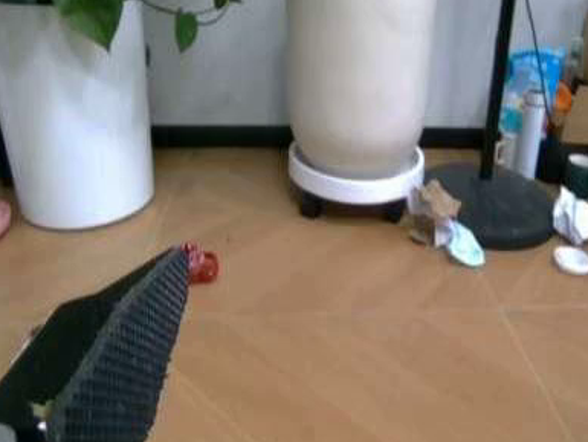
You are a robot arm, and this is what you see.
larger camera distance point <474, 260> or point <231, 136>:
point <231, 136>
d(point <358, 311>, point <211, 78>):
0.96 metres
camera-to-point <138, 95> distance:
1.35 metres
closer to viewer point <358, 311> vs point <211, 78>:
point <358, 311>
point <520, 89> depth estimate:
1.62 metres
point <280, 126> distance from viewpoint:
1.78 metres
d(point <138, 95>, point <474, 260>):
0.93 metres
